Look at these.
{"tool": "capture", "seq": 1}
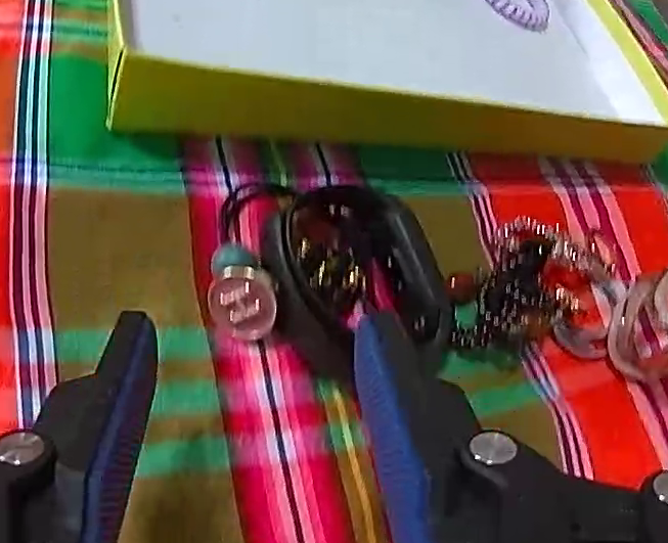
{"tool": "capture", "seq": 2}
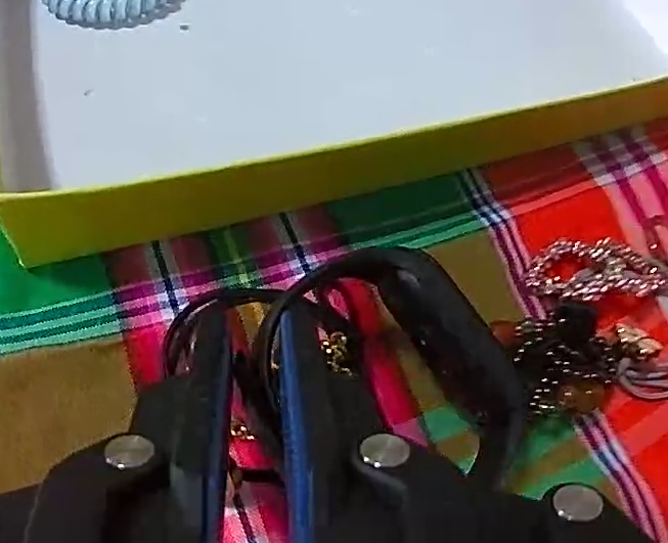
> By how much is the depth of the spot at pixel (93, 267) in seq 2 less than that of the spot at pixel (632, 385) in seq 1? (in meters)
0.072 meters
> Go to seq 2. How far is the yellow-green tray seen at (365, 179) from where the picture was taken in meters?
Approx. 0.173 meters
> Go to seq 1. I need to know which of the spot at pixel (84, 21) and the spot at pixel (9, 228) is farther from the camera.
The spot at pixel (84, 21)
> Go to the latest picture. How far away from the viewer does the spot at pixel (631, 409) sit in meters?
Approx. 0.173 meters
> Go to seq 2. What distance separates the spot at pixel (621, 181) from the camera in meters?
Approx. 0.210 meters
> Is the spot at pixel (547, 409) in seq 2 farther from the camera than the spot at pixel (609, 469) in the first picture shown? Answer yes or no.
No
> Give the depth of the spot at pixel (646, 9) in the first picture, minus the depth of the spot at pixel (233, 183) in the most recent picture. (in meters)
0.283 meters
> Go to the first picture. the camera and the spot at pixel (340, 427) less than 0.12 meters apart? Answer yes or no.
No
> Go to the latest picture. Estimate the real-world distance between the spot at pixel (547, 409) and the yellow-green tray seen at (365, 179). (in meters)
Approx. 0.080 meters
